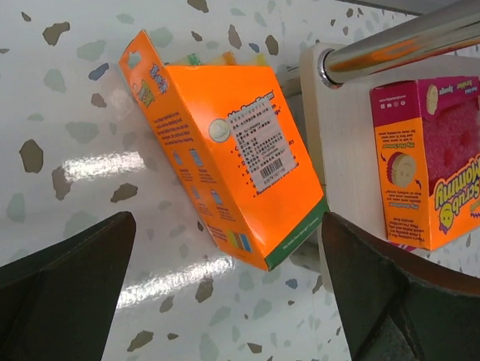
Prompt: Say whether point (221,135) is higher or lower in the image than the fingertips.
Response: In the image, point (221,135) appears higher than the fingertips.

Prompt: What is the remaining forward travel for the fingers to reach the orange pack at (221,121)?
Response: The orange pack at (221,121) is 61 mm ahead.

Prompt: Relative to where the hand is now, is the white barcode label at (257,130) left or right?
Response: Pretty sure it's right.

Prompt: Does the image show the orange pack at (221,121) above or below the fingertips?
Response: The orange pack at (221,121) appears above the fingertips in the image.

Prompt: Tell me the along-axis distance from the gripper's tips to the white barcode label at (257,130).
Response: The white barcode label at (257,130) is 67 mm ahead.

